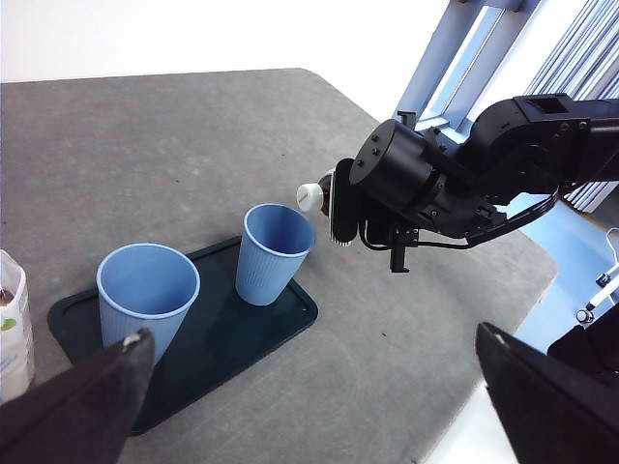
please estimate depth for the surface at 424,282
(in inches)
27.6in.

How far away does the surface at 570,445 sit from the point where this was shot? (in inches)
3.3in.

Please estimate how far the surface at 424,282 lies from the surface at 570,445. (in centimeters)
63.1cm.

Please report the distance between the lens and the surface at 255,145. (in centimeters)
80.3cm.

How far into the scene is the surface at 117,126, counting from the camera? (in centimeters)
69.3cm.

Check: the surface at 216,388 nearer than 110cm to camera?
Yep.

